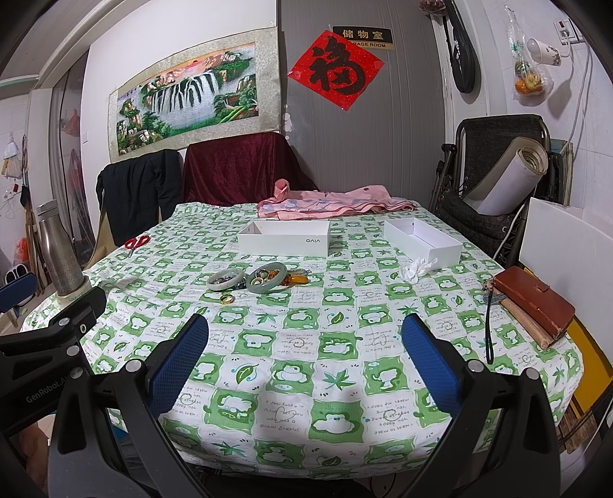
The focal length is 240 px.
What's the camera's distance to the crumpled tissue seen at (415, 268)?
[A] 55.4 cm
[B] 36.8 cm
[B]
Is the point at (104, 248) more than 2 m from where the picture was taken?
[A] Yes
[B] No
[B]
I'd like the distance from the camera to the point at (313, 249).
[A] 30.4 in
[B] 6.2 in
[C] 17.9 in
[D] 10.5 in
[C]
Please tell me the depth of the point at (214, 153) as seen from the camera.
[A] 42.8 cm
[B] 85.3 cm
[B]
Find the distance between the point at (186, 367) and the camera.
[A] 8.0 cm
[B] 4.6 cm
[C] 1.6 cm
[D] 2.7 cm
[A]
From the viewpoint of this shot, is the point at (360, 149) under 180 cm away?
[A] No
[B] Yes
[B]
